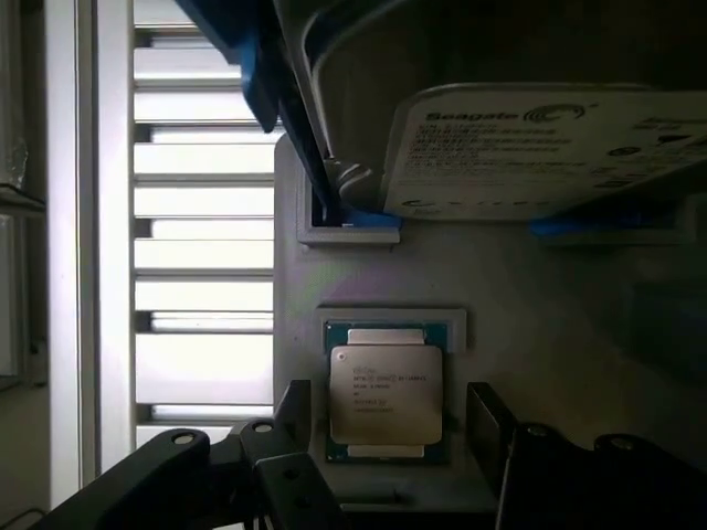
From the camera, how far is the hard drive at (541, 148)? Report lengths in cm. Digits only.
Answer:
7.7
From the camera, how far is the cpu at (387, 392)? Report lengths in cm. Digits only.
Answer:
16.2
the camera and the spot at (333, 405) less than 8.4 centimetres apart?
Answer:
no
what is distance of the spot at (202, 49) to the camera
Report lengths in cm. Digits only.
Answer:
18.2
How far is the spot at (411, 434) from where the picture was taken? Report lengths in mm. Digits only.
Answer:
162
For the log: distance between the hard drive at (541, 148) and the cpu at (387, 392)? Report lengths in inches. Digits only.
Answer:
4.3
